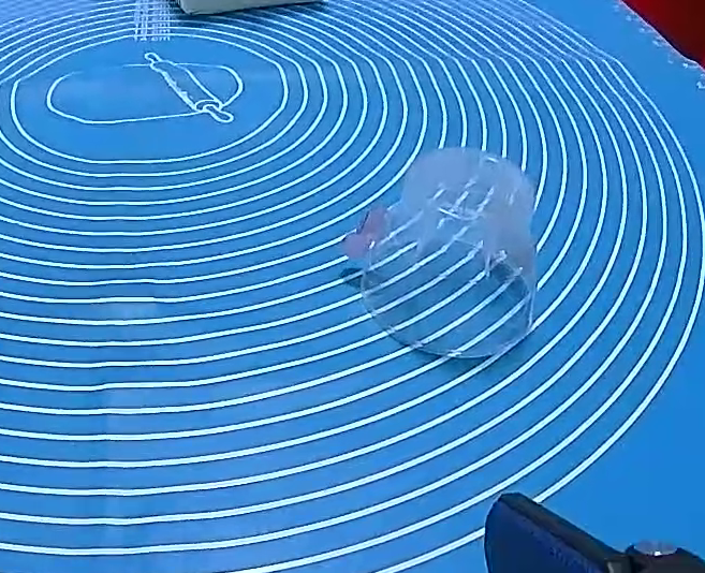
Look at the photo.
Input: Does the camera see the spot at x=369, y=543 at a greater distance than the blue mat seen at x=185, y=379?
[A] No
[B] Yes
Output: [A]
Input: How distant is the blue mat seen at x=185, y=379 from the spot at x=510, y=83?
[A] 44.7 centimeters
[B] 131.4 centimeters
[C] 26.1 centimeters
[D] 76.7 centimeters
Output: [C]
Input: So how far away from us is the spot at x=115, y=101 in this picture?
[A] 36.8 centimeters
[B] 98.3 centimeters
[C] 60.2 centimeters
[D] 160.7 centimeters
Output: [A]
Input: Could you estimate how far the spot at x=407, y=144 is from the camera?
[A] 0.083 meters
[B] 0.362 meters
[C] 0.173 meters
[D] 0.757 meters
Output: [B]
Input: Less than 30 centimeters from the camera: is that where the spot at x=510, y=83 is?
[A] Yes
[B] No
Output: [B]
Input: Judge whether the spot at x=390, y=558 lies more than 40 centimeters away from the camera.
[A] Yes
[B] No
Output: [B]
